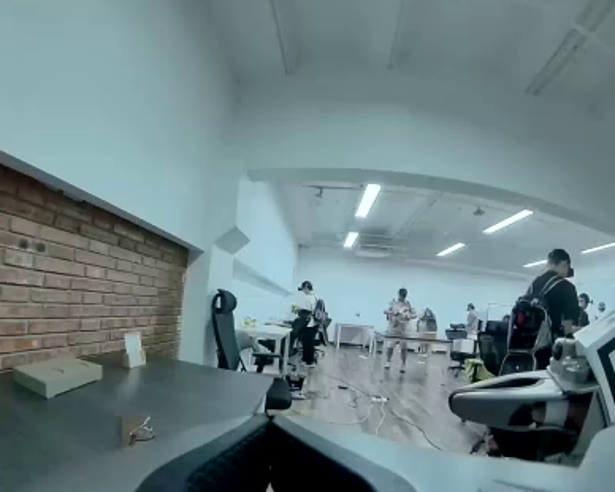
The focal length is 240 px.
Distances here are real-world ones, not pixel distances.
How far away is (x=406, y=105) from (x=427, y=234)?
3.90 m

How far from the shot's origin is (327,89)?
196.9 cm

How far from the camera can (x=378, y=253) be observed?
16.831ft

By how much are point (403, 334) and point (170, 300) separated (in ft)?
13.26

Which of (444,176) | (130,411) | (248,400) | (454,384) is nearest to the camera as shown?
(130,411)

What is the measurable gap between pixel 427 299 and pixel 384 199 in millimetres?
2421

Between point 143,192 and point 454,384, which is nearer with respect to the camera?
point 143,192

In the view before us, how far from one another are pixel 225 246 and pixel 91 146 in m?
1.21

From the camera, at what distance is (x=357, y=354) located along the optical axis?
186.17 inches

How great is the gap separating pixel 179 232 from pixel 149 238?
17.8 cm

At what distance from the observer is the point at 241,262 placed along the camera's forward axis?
238.5 cm

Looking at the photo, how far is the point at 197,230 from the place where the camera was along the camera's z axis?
150.9 cm

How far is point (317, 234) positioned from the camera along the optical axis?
5.08 m

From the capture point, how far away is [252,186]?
2.04 m

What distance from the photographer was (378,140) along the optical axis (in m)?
1.81

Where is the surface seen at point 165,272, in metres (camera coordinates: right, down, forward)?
(-0.882, 0.135, 1.337)

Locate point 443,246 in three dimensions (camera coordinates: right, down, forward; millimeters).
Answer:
(3008, -76, 5189)

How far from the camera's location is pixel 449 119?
6.076 feet

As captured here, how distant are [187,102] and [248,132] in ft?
2.11

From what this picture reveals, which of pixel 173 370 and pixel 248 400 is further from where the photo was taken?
pixel 173 370

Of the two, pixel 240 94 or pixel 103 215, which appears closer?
pixel 103 215

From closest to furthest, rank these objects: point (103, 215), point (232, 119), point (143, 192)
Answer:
1. point (103, 215)
2. point (143, 192)
3. point (232, 119)

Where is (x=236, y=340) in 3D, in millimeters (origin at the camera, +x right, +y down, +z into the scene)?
(-617, 824, 1935)
